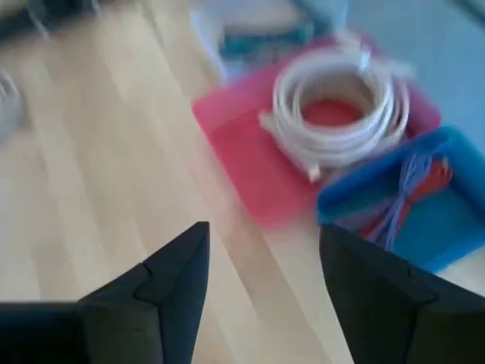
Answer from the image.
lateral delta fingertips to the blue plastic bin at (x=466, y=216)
Close to 10.5 inches to the right.
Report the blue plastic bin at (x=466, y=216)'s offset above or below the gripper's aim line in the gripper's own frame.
Shift 4.8 inches down.
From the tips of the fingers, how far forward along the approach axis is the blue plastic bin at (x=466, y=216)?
Close to 10.0 inches.
